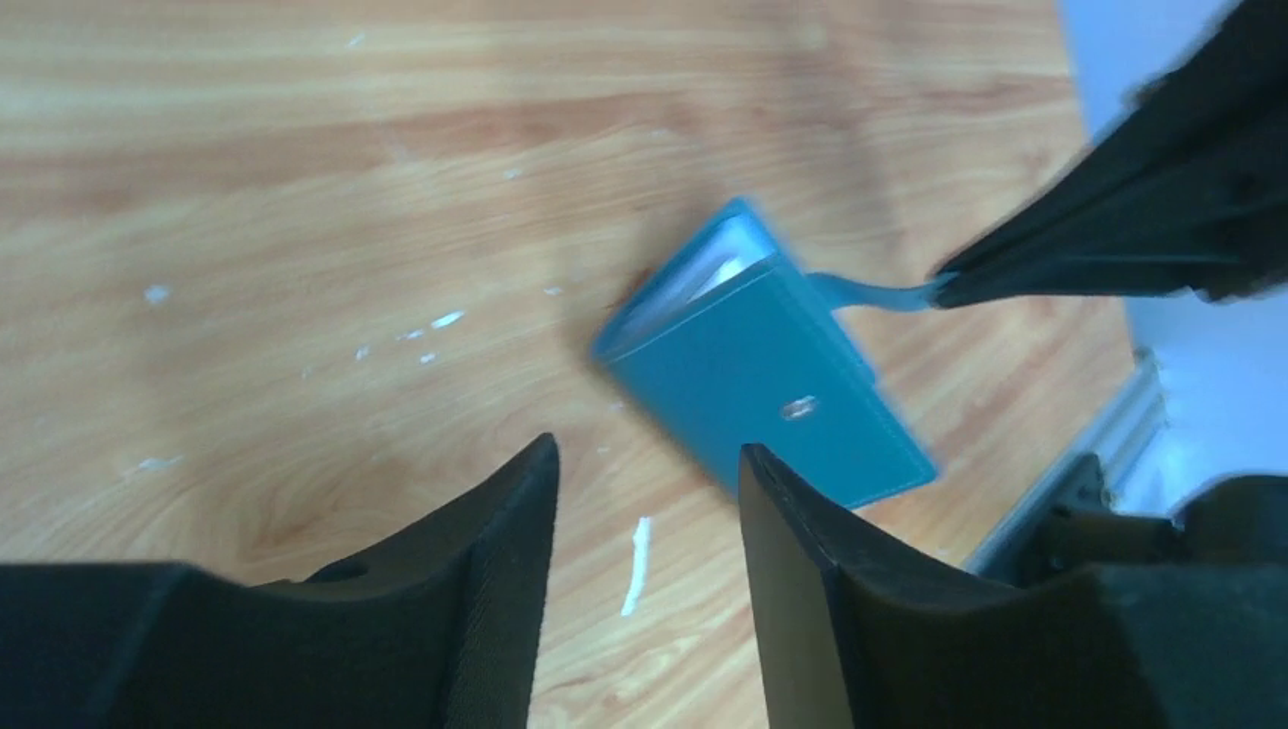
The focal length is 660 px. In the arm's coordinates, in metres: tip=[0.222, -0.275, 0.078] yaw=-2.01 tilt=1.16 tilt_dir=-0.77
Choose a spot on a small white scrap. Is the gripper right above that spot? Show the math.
Small white scrap: at (646, 523)
Spot straight below the gripper: (514, 459)
Offset right in the picture: about 0.054 m
Offset up in the picture: about -0.020 m
Picture right, in the arm's axes = (cos(yaw), sin(yaw)) = (cos(-2.01), sin(-2.01)) = (-0.425, -0.905)
Picture up, in the arm's axes = (-sin(yaw), cos(yaw)) = (0.905, -0.425)
Move = offset right * picture right + offset up * picture up = 0.054 * (-0.425, -0.905) + (-0.020) * (0.905, -0.425) = (-0.041, -0.040) m
Target = tip + move = (0.222, -0.275) + (-0.041, -0.040) = (0.181, -0.315) m
Length of the move = sqrt((-0.041)^2 + (-0.040)^2) = 0.057 m
Lined up (within 0.02 m)? 0.057 >= 0.02, so no
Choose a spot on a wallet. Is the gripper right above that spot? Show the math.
Wallet: at (726, 350)
Spot straight below the gripper: (514, 459)
Offset right in the picture: about 0.050 m
Offset up in the picture: about 0.035 m
Picture right, in the arm's axes = (cos(yaw), sin(yaw)) = (cos(-2.01), sin(-2.01)) = (-0.425, -0.905)
Picture up, in the arm's axes = (-sin(yaw), cos(yaw)) = (0.905, -0.425)
Move = offset right * picture right + offset up * picture up = 0.050 * (-0.425, -0.905) + 0.035 * (0.905, -0.425) = (0.010, -0.060) m
Target = tip + move = (0.222, -0.275) + (0.010, -0.060) = (0.232, -0.335) m
Length of the move = sqrt(0.010^2 + (-0.060)^2) = 0.061 m
Lined up (within 0.02 m)? 0.061 >= 0.02, so no
